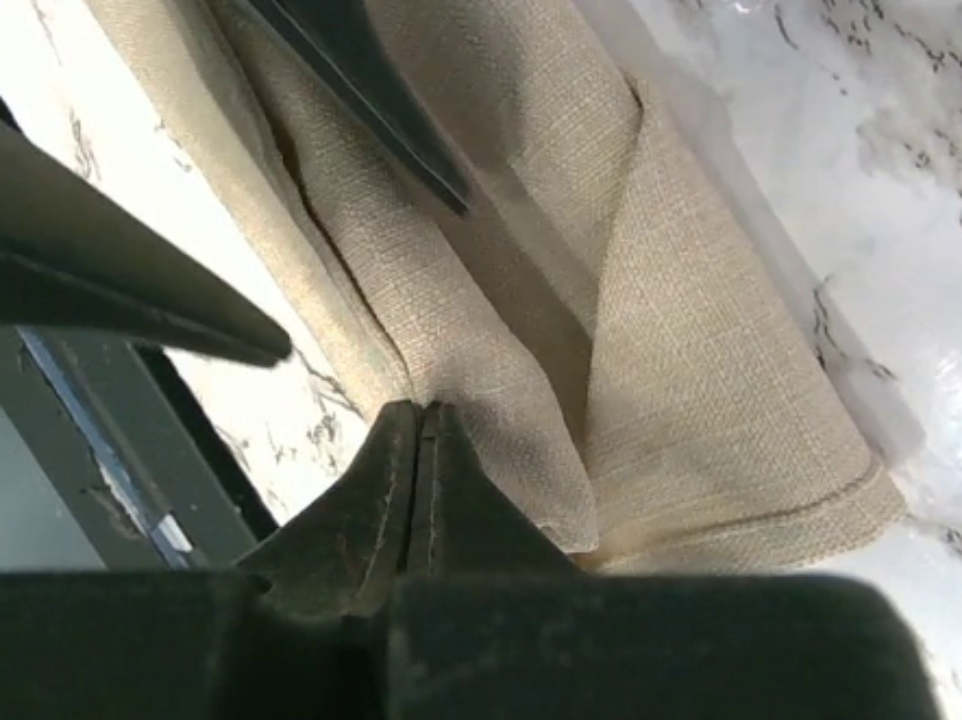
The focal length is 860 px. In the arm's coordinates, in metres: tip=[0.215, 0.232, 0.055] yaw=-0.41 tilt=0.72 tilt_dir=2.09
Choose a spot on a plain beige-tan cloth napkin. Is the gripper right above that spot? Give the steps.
Plain beige-tan cloth napkin: at (617, 349)
Going straight down, the gripper lands at: (549, 327)
Offset right in the picture ≈ 0.025 m
Offset up in the picture ≈ 0.012 m (measured in the arm's xy plane; from this camera angle, the point appears below the landing spot)
Picture right, in the arm's axes = (cos(yaw), sin(yaw)) = (cos(-0.41), sin(-0.41)) = (0.917, -0.399)
Picture up, in the arm's axes = (-sin(yaw), cos(yaw)) = (0.399, 0.917)
Move = offset right · picture right + offset up · picture up = 0.025 · (0.917, -0.399) + 0.012 · (0.399, 0.917) = (0.028, 0.001) m
Target = tip + move = (0.215, 0.232) + (0.028, 0.001) = (0.243, 0.233) m
Length of the move = √(0.028² + 0.001²) = 0.028 m
Lined up (within 0.02 m)? 0.028 ≥ 0.02, so no
